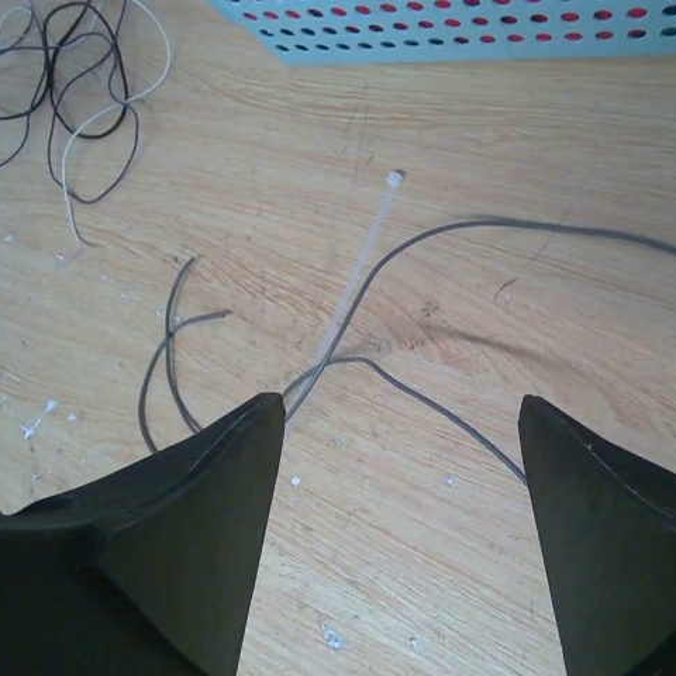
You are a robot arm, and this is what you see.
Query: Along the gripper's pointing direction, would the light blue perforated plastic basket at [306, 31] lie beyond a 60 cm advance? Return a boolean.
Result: false
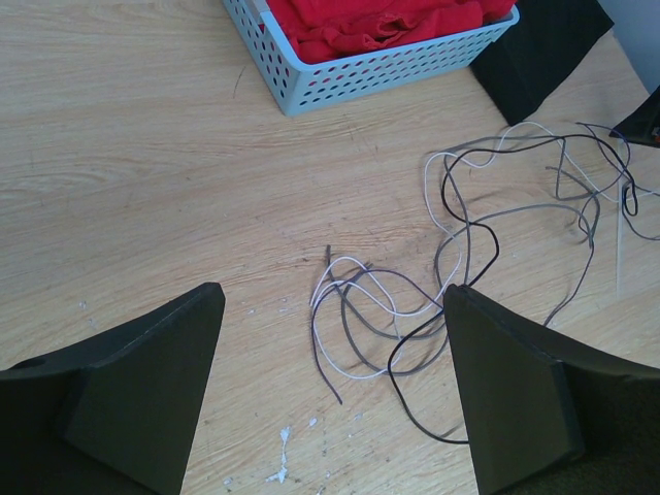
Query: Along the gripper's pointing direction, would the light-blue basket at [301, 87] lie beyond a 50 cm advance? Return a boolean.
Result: false
